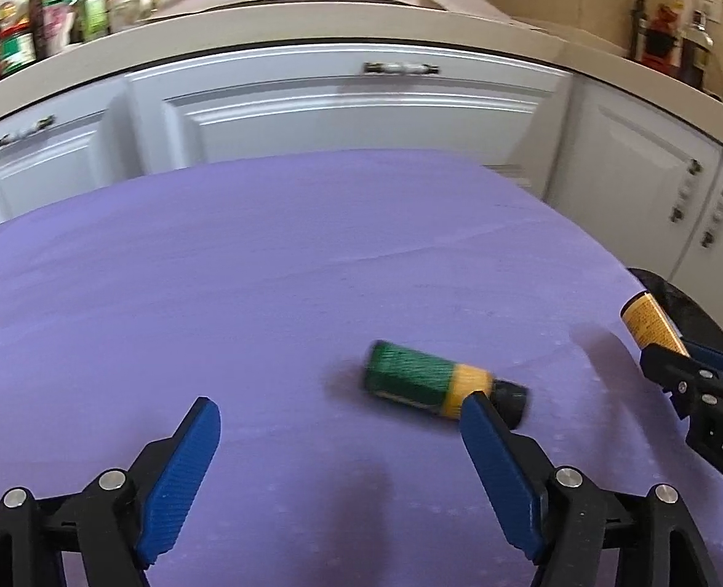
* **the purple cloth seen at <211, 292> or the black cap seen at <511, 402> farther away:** purple cloth
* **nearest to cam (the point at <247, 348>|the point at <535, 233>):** point at <247, 348>
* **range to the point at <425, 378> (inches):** 6
